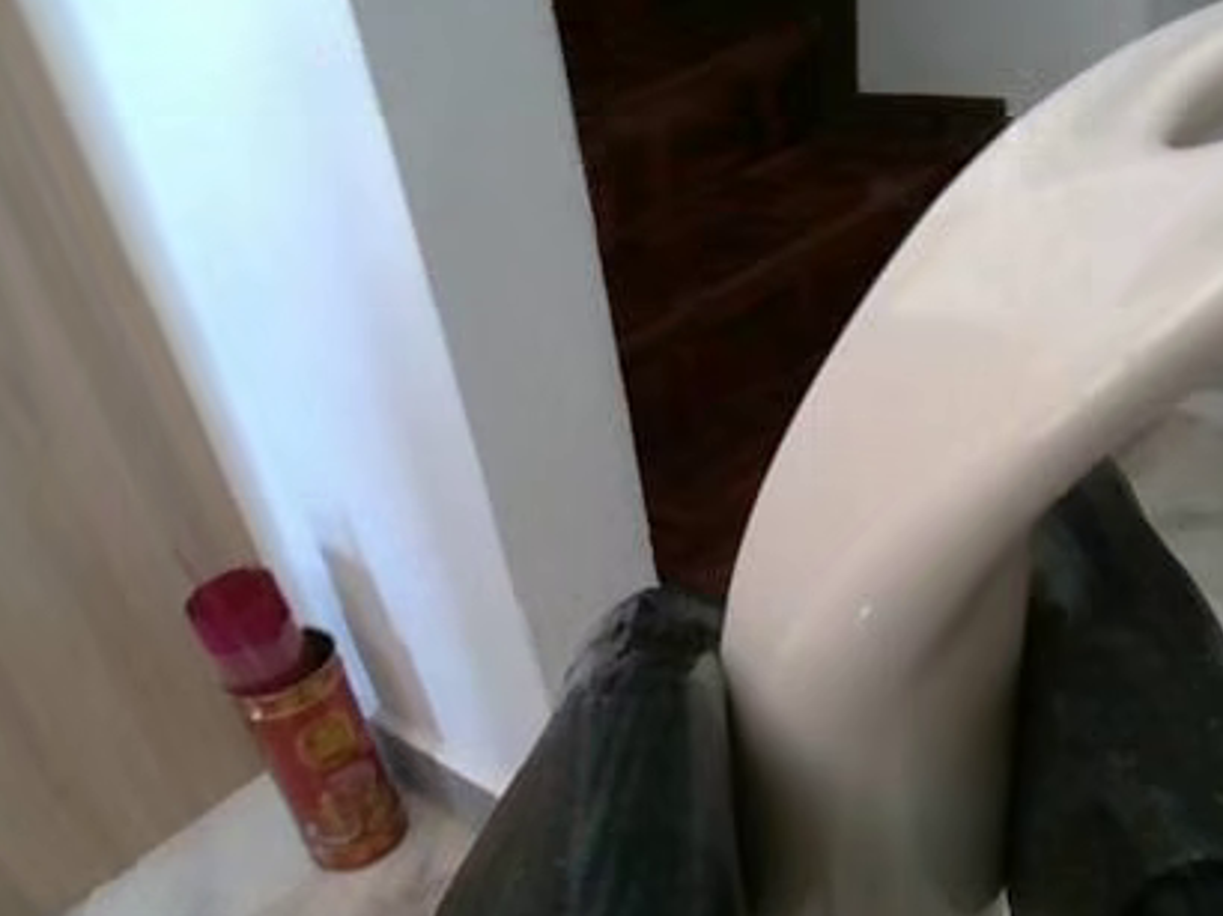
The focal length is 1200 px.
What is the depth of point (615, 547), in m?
0.95
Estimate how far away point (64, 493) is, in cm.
103.2
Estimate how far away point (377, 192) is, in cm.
75.3
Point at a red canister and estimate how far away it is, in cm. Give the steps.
Location: (281, 669)
Edges: (257, 737), (350, 689)
Size in the image = √((350 - 257)² + (737 - 689)²) = 105 px
True size ≈ 8.7 cm
Depth = focal length × true size / size in the image = 1200 × 8.7 / 105 = 99.4 cm
